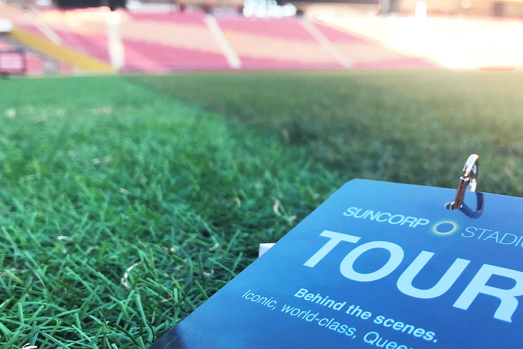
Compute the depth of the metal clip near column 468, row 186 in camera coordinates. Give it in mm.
~202 millimeters
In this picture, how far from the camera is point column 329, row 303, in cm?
~19.7 centimeters
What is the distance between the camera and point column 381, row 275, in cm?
~19.8 centimeters
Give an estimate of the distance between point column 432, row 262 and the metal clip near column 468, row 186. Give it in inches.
~1.0 inches
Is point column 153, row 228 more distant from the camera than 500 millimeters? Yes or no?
no
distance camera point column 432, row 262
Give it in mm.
~198 millimeters
